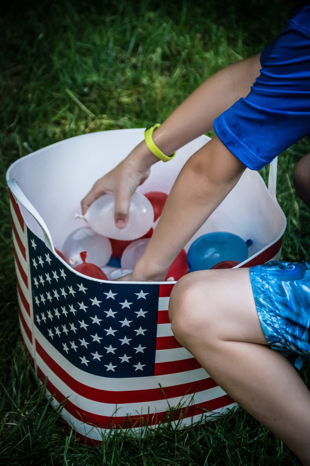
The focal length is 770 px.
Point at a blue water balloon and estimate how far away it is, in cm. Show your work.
Location: (216, 250)
Edges: (187, 256), (251, 242)
Apparent span = sqrt((251 - 187)^2 + (256 - 242)^2) = 66 px
True span ≈ 9.8 cm
Distance from the camera = focal length * true span / apparent span = 770 * 9.8 / 66 = 114.3 cm
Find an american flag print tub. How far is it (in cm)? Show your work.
Location: (115, 317)
Edges: (97, 133), (132, 429)
Apparent span = sqrt((132 - 97)^2 + (429 - 133)^2) = 298 px
True span ≈ 40.0 cm
Distance from the camera = focal length * true span / apparent span = 770 * 40.0 / 298 = 103.4 cm
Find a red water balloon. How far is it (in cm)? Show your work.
Location: (89, 268)
Edges: (80, 255), (108, 279)
Apparent span = sqrt((108 - 80)^2 + (279 - 255)^2) = 37 px
True span ≈ 5.5 cm
Distance from the camera = focal length * true span / apparent span = 770 * 5.5 / 37 = 114.5 cm
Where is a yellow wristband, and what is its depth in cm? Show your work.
Location: (154, 145)
Edges: (146, 129), (166, 161)
Apparent span = sqrt((166 - 146)^2 + (161 - 129)^2) = 38 px
True span ≈ 5.5 cm
Distance from the camera = focal length * true span / apparent span = 770 * 5.5 / 38 = 111.4 cm
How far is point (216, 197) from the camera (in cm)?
95.0
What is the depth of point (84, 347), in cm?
98.9
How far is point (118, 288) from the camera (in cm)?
94.3
